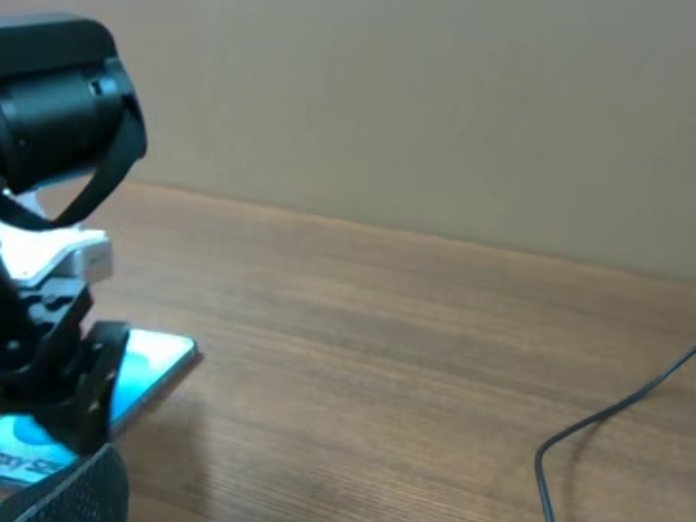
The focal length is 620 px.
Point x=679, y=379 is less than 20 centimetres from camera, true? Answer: no
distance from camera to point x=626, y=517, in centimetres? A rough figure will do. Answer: 31 centimetres
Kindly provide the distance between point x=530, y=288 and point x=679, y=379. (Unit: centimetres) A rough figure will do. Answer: 16 centimetres
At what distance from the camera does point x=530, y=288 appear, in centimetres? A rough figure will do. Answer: 54 centimetres
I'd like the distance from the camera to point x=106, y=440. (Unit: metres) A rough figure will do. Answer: 0.36 metres
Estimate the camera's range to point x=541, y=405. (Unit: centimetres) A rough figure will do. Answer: 40 centimetres
